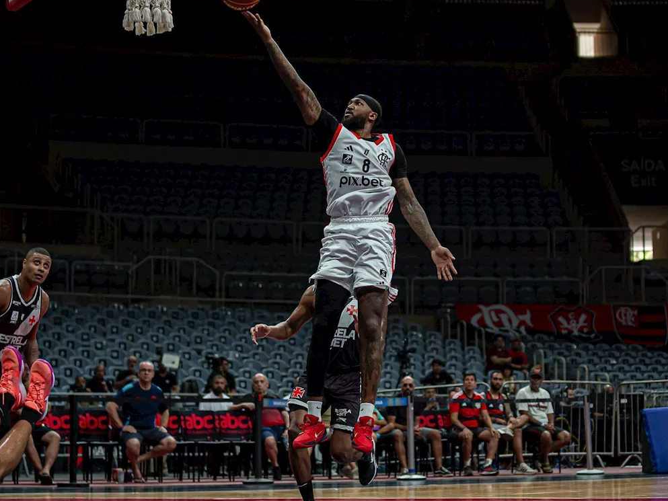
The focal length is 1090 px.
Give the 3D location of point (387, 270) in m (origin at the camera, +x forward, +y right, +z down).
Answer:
(6.37, 0.31, 0.11)

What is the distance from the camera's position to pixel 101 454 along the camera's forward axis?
55.5ft

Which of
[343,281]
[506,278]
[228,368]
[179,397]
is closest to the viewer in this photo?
[343,281]

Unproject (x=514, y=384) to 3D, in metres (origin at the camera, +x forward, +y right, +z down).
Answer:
(18.34, 3.04, 2.26)

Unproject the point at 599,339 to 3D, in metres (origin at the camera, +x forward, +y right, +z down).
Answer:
(23.89, 5.80, 1.96)

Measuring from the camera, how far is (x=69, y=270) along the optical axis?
2122 cm

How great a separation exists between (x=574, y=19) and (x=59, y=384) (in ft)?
71.4

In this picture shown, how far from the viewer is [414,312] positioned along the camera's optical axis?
24.0 metres

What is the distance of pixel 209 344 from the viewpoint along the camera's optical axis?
19808 mm

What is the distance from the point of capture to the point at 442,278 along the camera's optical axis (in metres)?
6.46

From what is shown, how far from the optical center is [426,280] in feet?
81.7

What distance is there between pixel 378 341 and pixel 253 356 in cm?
1359

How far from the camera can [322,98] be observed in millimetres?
29833

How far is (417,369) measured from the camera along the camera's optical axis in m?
20.0

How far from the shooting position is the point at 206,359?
61.4 ft

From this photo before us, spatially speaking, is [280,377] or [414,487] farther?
[280,377]

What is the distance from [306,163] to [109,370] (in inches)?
462

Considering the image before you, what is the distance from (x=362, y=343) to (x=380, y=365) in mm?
186

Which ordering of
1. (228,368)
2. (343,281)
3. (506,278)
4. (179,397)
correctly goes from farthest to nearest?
(506,278), (228,368), (179,397), (343,281)

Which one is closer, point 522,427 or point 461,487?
point 461,487

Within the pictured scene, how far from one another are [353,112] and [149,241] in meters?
18.5

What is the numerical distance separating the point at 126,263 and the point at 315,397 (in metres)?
15.1
